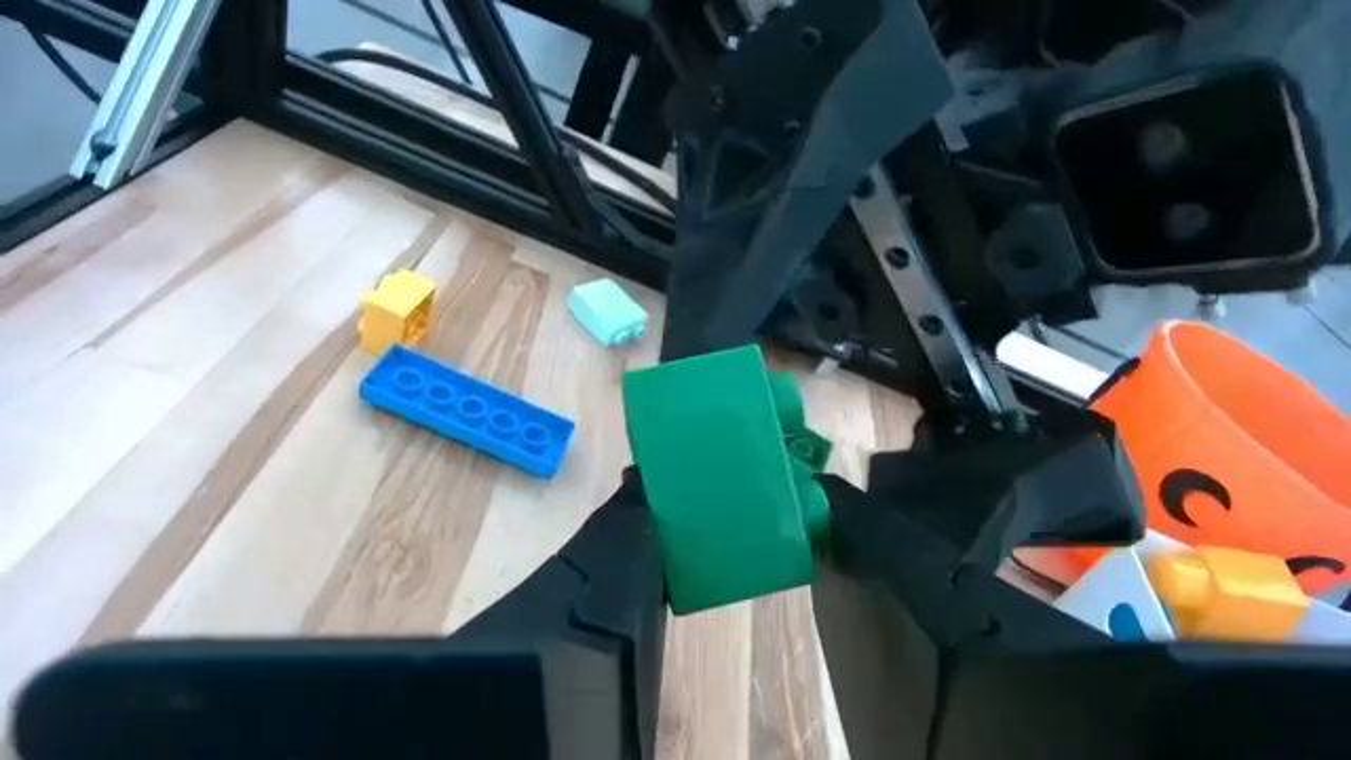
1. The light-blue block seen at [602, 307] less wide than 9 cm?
yep
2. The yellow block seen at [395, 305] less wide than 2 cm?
nope
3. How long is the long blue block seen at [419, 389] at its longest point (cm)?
approximately 9.7 cm
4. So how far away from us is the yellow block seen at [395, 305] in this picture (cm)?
approximately 32.4 cm
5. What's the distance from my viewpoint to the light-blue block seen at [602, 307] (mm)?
approximately 415 mm
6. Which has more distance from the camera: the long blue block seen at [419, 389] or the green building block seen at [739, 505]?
the long blue block
